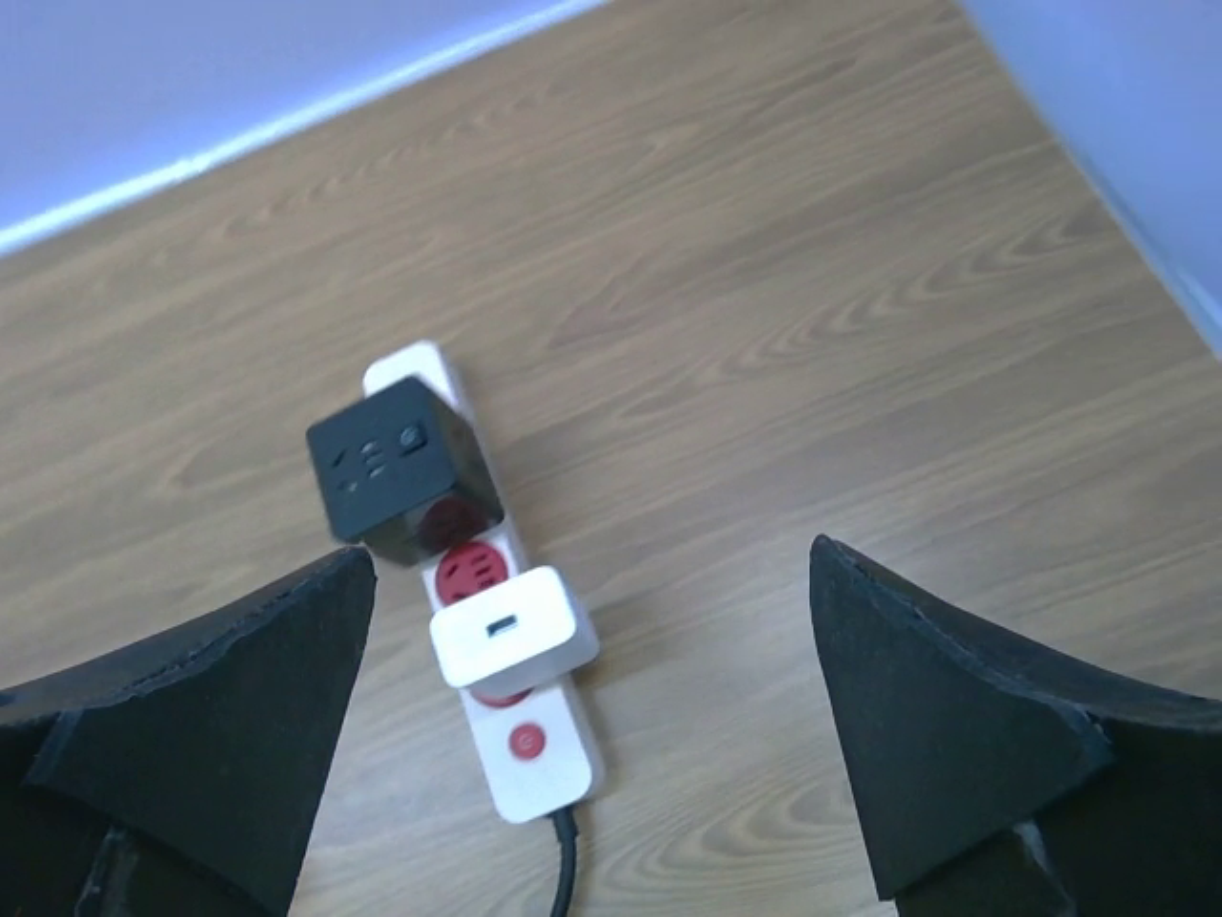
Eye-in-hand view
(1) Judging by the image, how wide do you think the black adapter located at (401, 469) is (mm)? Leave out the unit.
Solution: 69
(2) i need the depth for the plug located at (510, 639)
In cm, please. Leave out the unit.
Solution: 28.6
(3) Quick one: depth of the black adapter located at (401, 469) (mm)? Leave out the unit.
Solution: 313
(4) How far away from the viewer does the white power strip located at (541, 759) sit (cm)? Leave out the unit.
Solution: 32.8
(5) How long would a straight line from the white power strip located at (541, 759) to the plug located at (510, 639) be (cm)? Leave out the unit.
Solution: 7.5
